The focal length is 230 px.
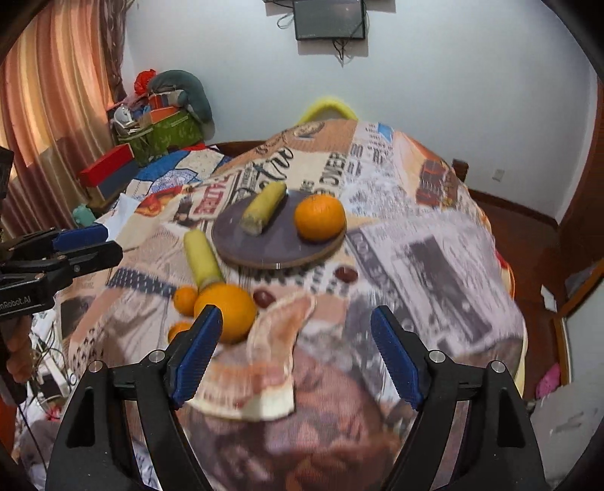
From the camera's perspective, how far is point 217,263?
285 millimetres

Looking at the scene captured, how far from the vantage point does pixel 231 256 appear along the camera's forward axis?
28.8 centimetres

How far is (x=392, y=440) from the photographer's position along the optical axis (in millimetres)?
140

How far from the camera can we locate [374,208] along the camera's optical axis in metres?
0.380

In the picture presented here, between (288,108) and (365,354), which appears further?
(288,108)

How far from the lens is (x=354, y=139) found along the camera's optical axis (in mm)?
561

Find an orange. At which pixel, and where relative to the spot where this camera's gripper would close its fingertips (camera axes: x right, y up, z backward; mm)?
[320, 217], offset (30, 77, -159)

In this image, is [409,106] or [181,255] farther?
[409,106]

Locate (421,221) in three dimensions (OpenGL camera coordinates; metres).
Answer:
(0.206, 0.048, -0.341)

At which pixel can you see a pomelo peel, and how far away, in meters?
(272, 363), 0.186 meters

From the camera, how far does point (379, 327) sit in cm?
10.3

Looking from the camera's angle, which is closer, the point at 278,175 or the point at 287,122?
the point at 278,175

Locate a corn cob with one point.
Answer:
(263,213)

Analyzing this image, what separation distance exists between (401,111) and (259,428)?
157.0 cm

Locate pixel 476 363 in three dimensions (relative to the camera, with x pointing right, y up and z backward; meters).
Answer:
(0.208, -0.129, -0.184)

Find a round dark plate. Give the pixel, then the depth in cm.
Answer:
(279, 242), 32.6 cm

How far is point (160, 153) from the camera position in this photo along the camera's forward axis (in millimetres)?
1313

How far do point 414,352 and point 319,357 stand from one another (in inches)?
5.85

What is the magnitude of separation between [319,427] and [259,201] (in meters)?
0.304

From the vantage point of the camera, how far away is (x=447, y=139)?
115.3 centimetres

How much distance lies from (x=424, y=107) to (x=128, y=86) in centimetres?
236.6
